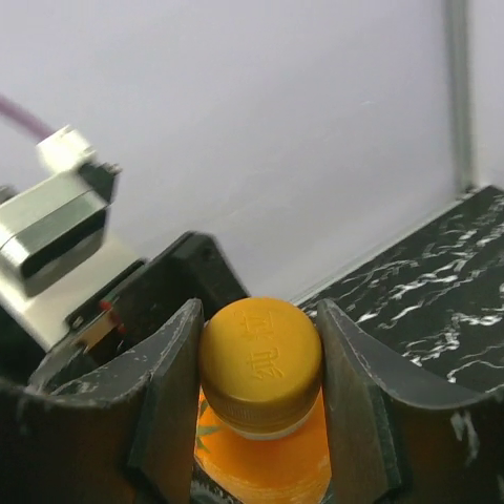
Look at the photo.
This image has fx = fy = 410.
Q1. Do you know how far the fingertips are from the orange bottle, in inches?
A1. 1.8 inches

